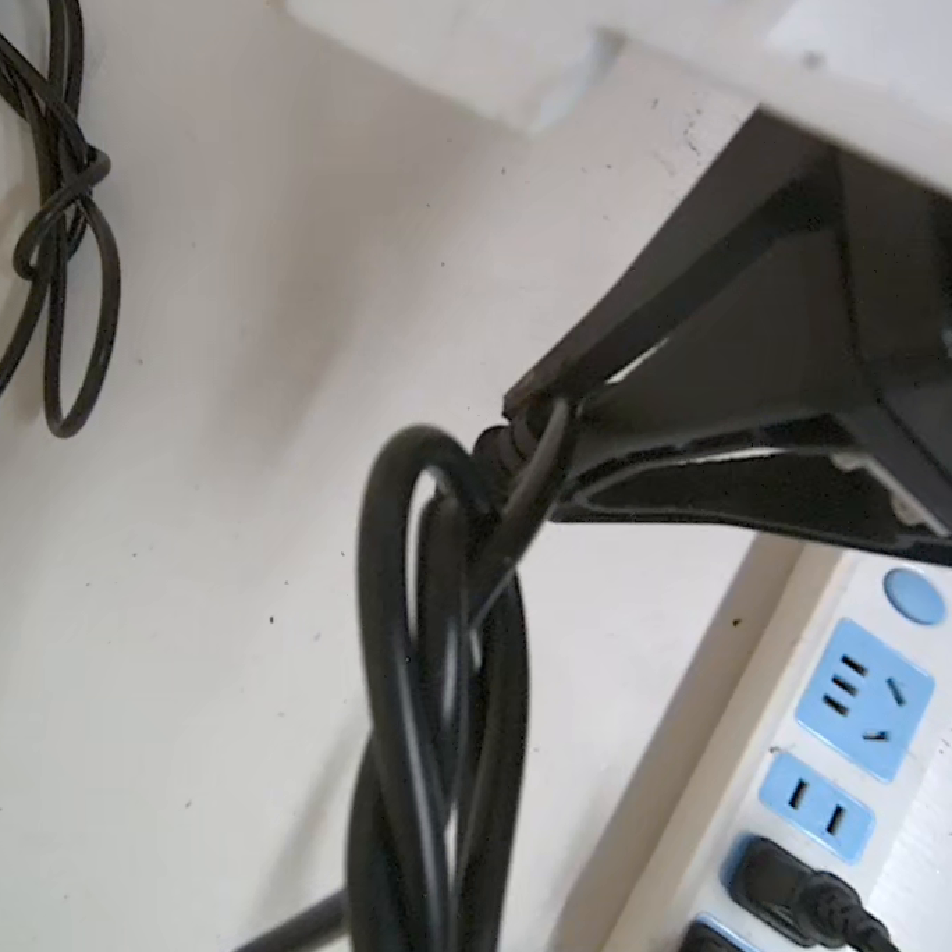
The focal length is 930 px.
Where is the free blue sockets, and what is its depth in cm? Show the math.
Pixel: (865, 695)
Endpoints: (814, 674), (918, 728)
Size in the image = √((918 − 814)² + (728 − 674)²) = 117 px
Actual size ≈ 3.4 cm
Depth = focal length × actual size / size in the image = 930 × 3.4 / 117 = 27.0 cm
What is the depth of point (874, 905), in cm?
29.0
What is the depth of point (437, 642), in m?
0.098
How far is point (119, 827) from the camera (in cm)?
26.5
